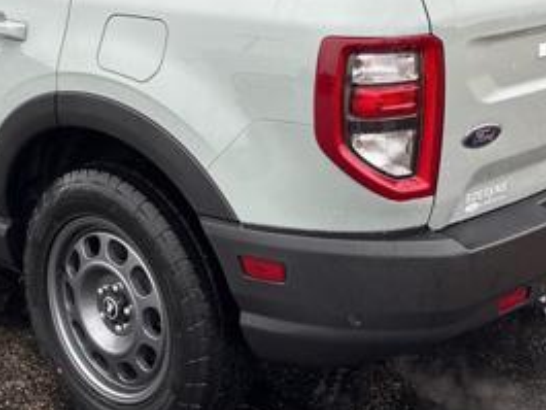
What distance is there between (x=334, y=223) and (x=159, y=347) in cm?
76

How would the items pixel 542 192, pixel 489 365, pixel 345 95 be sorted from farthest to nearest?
pixel 489 365 > pixel 542 192 > pixel 345 95

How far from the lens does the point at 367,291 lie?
230 centimetres

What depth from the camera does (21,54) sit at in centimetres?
273

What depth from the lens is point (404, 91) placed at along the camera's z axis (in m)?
2.16

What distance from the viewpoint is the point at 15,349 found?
344 centimetres

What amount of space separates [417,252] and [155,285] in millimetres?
755

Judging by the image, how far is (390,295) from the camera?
2293mm

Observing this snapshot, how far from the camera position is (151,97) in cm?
242

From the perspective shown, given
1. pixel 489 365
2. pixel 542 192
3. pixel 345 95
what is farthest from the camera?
pixel 489 365

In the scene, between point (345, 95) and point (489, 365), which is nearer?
point (345, 95)

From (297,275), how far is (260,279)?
0.36 feet

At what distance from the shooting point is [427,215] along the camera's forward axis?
2.30 meters

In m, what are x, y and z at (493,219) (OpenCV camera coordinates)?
(0.54, 0.03, 2.46)

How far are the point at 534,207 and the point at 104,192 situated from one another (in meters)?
1.14

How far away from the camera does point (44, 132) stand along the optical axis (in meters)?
2.78

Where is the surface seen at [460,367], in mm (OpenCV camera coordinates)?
(631, 546, 3416)

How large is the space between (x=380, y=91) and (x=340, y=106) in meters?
0.09

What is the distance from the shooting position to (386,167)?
2.23 m

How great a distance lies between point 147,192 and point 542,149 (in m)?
1.05

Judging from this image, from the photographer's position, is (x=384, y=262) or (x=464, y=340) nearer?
(x=384, y=262)

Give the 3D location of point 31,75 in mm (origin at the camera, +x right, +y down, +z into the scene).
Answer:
(-696, -373, 2707)

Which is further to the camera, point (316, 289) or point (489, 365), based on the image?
point (489, 365)
